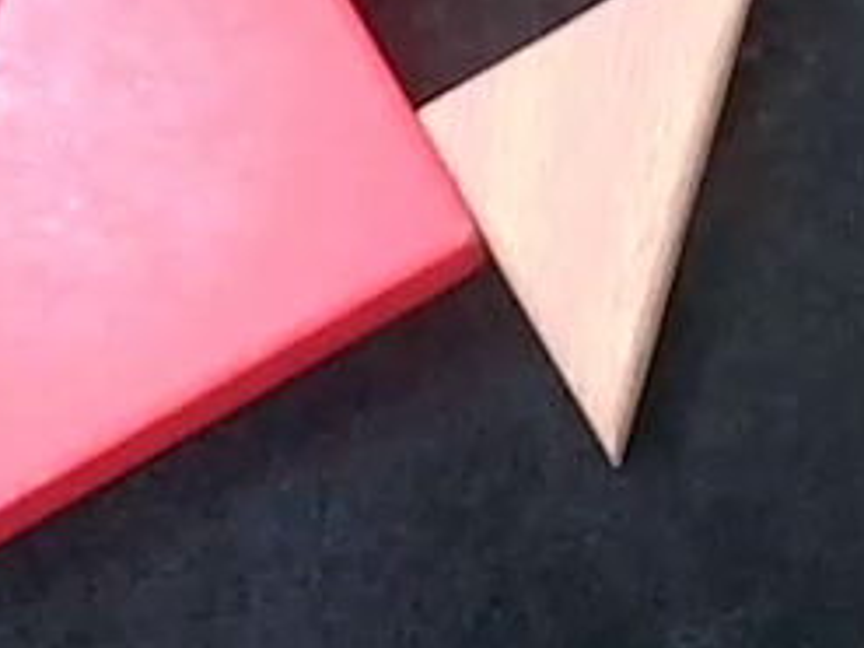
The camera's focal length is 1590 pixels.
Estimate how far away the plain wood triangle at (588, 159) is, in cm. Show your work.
Real size ~ 2.5 cm
Endpoints: (420, 112), (696, 190)
Size in pixels = sqrt((696 - 420)**2 + (190 - 112)**2) = 287 px
Depth = focal length * real size / size in pixels = 1590 * 2.5 / 287 = 13.9 cm
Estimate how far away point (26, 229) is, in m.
0.140
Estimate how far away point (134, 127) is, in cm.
14.0
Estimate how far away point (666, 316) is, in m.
0.138
